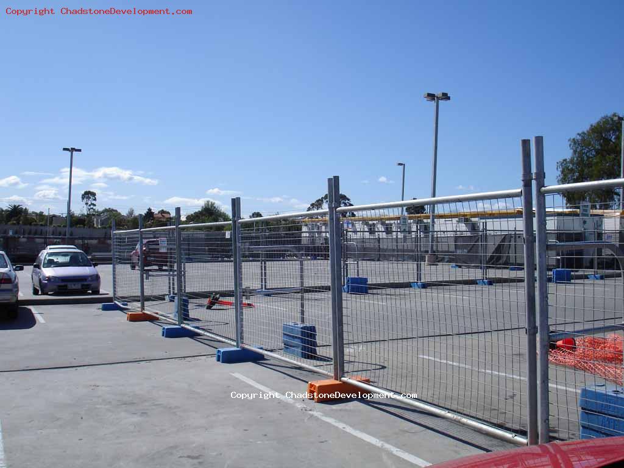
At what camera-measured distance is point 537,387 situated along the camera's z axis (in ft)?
13.7

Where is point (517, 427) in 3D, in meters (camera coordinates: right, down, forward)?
(1.91, 1.79, 5.17)

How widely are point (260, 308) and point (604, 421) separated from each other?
5006mm

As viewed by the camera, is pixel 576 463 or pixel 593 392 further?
pixel 593 392

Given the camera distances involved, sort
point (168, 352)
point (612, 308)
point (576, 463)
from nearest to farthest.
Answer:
point (576, 463)
point (168, 352)
point (612, 308)

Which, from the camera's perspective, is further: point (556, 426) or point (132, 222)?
point (132, 222)

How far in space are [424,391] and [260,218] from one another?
10.2 ft

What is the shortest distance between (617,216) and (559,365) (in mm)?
4440

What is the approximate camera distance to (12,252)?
126ft

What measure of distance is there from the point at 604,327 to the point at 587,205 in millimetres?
994

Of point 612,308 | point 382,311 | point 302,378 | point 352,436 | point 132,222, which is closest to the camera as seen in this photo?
point 352,436

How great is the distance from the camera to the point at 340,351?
6.18 meters

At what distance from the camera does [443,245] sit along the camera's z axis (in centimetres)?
519

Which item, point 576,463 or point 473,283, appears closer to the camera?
point 576,463

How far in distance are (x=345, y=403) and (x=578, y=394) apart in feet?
9.02

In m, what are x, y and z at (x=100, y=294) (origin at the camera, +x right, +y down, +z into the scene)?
(-6.64, 1.89, 17.52)

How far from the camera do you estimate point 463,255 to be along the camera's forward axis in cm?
485

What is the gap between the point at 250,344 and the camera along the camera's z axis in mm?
9219

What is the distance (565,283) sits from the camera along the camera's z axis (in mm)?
4238

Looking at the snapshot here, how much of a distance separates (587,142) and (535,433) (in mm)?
63728

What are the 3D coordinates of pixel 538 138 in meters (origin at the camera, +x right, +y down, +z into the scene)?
(1.69, -0.72, 4.15)

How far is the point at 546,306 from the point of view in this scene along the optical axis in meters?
4.06

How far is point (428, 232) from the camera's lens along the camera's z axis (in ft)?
17.0
